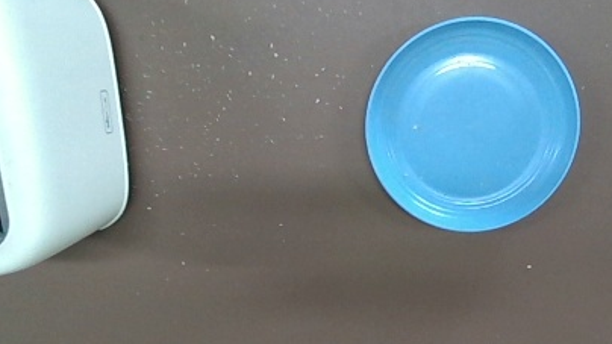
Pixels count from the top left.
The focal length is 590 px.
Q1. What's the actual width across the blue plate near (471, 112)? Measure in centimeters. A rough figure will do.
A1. Probably around 20 cm.

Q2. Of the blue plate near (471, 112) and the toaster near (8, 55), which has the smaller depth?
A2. That would be the toaster.

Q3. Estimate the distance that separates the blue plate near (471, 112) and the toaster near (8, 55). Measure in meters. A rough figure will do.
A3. My estimate is 0.37 m.

